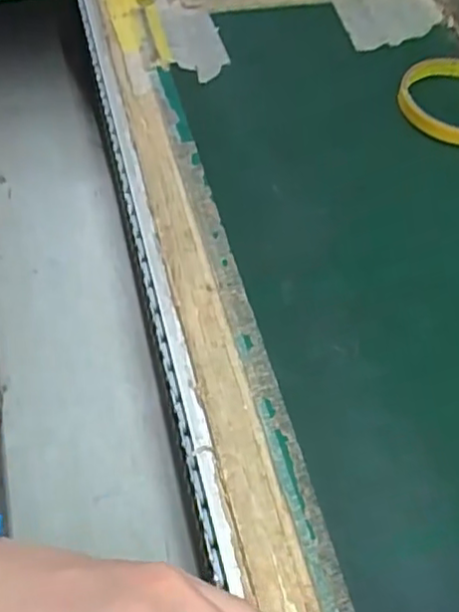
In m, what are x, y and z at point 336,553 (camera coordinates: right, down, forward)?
(0.046, 0.108, 0.277)

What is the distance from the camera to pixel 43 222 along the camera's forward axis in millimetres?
567

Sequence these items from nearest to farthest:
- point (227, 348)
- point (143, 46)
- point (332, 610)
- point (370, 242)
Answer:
1. point (332, 610)
2. point (227, 348)
3. point (370, 242)
4. point (143, 46)

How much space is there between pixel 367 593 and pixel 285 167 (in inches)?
10.22

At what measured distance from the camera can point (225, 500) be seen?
11.66 inches

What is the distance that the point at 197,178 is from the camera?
1.346ft

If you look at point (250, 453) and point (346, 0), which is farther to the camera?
point (346, 0)

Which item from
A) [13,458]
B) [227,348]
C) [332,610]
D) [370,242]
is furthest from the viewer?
[13,458]

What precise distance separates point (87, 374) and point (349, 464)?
0.740 feet

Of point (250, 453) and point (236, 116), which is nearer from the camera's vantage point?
point (250, 453)

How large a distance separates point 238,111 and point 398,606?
0.327 metres

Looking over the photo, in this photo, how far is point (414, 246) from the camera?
1.283ft

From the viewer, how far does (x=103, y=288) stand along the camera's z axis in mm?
511

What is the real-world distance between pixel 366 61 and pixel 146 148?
0.189 meters

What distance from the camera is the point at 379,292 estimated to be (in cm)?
36.7

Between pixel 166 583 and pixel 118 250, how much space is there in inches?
14.92

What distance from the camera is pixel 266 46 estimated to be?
1.644 feet

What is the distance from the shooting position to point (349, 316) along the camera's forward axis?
357 mm

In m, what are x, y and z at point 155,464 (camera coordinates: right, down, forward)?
(-0.050, 0.107, 0.434)

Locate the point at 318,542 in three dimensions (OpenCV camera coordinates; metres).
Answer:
(0.039, 0.104, 0.280)

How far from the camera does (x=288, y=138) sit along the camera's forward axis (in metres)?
0.436

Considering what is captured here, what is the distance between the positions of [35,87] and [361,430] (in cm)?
54.7
